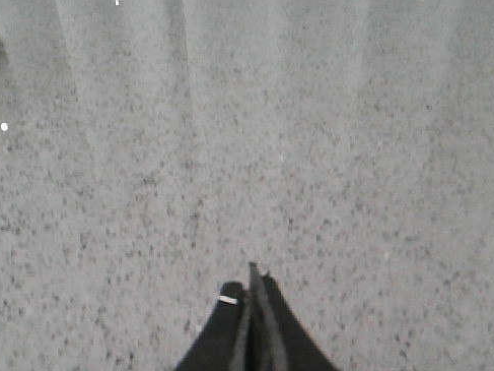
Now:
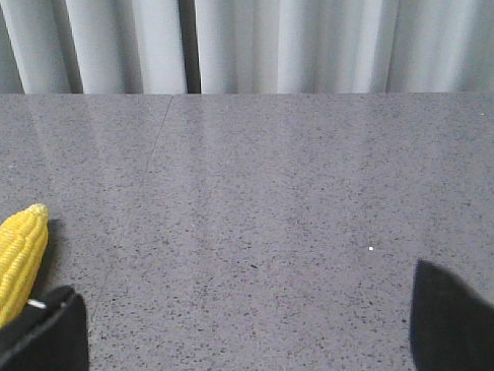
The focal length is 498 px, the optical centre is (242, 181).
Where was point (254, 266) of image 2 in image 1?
[240, 73]
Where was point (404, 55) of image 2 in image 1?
out of view
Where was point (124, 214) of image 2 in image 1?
[79, 37]
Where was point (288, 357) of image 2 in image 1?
[285, 142]
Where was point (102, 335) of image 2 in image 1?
[40, 127]
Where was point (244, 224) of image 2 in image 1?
[229, 43]
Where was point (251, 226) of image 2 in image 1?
[237, 44]
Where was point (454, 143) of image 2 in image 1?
out of view
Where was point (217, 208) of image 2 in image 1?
[196, 32]
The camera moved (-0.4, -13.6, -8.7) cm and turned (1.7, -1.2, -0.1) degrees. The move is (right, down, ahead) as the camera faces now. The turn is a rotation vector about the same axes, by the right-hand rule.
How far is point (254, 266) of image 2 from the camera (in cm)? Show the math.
In image 1: (240, 73)
Lens distortion: small
With the camera's turn undone = (240, 73) rotated by (-1.7, 1.2, 0.1) degrees = (251, 88)
Disparity in y = 88 − 266 = -178 px
Pixels from centre = 88 − 181 = -93 px
Depth = (focal length × move down − pixels from centre × move ahead) ÷ disparity = (498 × (-13.6) − (-93) × (-8.7)) ÷ (-178) = (-6772.8 − 809.1) ÷ (-178) = -7581.9 ÷ (-178) = 42.6 cm
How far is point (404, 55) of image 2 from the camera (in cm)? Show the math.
In image 1: out of view, so can't triangulate
Estimated depth ≈ 71.9 cm
